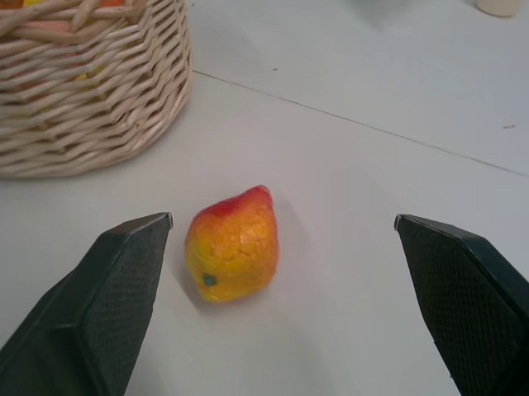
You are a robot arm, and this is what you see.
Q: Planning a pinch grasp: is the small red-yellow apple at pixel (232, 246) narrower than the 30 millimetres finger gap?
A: No.
